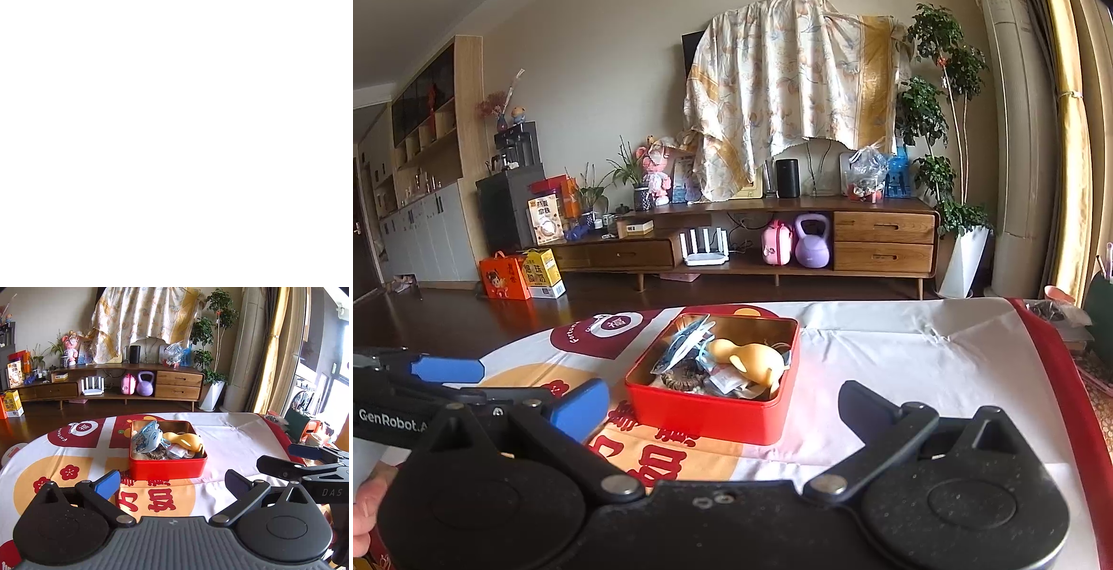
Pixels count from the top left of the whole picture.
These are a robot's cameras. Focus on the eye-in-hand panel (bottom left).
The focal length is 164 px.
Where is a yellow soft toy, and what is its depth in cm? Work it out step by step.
Position in the image: (185, 440)
Opposite edges: (167, 432), (203, 447)
Size in pixels = √((203 - 167)² + (447 - 432)²) = 39 px
Real size ≈ 9.4 cm
Depth = focal length · real size / size in pixels = 164 · 9.4 / 39 = 39.5 cm
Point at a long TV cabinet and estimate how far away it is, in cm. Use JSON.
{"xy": [141, 367], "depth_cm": 151.9}
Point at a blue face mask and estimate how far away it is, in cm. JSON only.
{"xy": [146, 438], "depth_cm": 38.3}
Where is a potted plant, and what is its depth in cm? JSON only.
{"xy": [213, 374], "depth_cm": 166.8}
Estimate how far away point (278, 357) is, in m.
1.382
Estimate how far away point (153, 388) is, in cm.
166.0
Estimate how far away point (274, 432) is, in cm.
55.7
